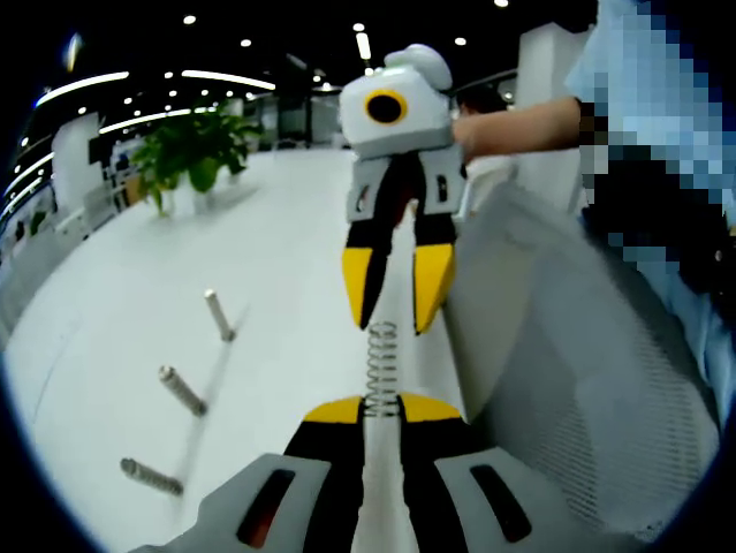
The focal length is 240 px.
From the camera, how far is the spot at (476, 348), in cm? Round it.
22
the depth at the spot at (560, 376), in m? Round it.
0.13
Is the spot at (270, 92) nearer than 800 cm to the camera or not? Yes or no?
Yes
